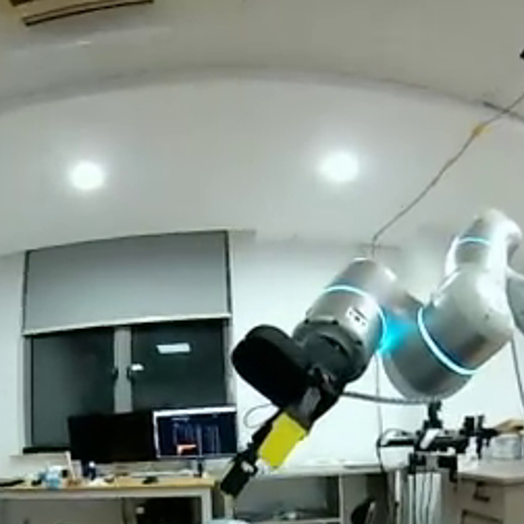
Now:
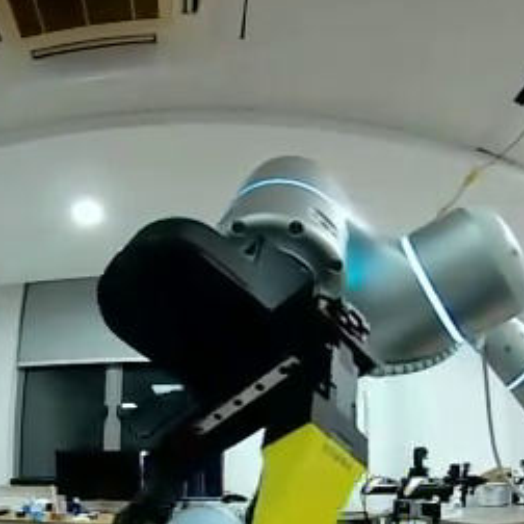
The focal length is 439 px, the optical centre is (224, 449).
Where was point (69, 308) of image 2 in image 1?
[73, 273]
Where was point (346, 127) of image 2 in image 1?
[350, 82]
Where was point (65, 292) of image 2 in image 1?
[67, 256]
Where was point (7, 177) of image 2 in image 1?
[4, 147]
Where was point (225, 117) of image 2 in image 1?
[227, 75]
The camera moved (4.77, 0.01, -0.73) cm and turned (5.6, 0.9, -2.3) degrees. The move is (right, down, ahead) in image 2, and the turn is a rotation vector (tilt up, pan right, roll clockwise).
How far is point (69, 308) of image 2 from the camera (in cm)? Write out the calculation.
In image 1: (73, 273)
Lens distortion: too large to triangulate
Depth ≈ 311.3 cm
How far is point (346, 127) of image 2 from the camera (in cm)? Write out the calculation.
In image 1: (350, 82)
Lens distortion: too large to triangulate
Depth ≈ 153.4 cm
